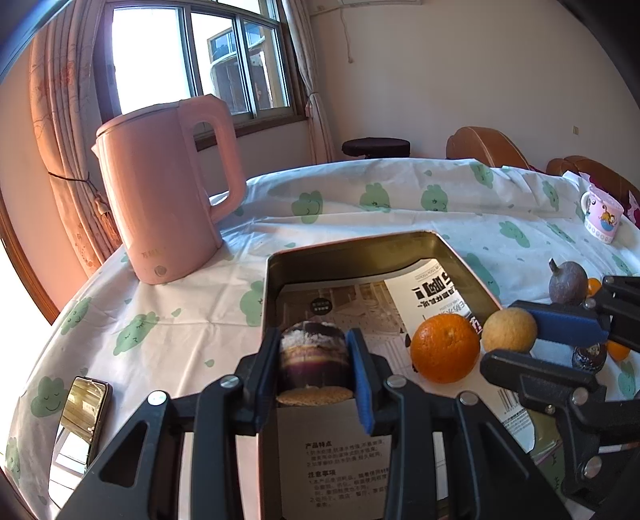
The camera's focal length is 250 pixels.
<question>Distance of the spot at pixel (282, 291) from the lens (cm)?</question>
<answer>Approx. 21.6 centimetres</answer>
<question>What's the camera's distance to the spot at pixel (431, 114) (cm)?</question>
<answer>Approx. 176.1 centimetres</answer>
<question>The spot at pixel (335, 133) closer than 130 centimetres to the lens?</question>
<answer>Nope</answer>
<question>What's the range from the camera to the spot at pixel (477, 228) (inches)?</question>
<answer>Approx. 10.8 inches</answer>
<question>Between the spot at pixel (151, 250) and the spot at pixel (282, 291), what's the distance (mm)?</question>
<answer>Approx. 174 millimetres</answer>
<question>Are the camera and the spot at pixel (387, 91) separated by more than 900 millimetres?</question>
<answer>Yep</answer>
